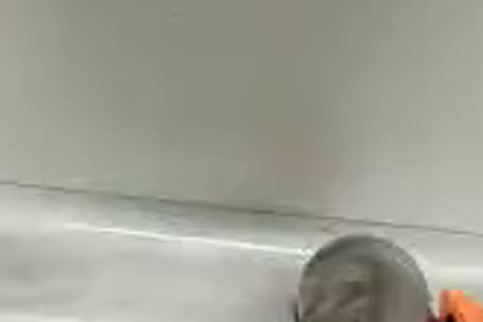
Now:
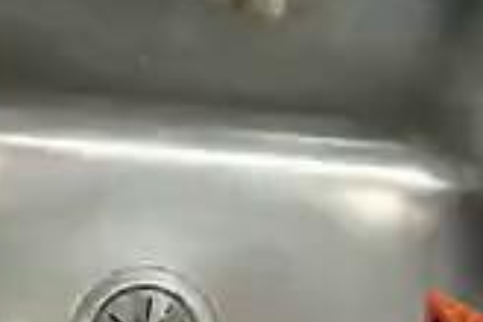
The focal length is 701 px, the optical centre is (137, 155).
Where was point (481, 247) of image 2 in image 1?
out of view
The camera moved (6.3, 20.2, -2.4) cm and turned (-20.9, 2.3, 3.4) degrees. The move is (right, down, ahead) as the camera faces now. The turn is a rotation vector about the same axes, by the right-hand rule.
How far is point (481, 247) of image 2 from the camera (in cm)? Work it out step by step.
In image 1: out of view, so can't triangulate
Estimated depth ≈ 51.7 cm
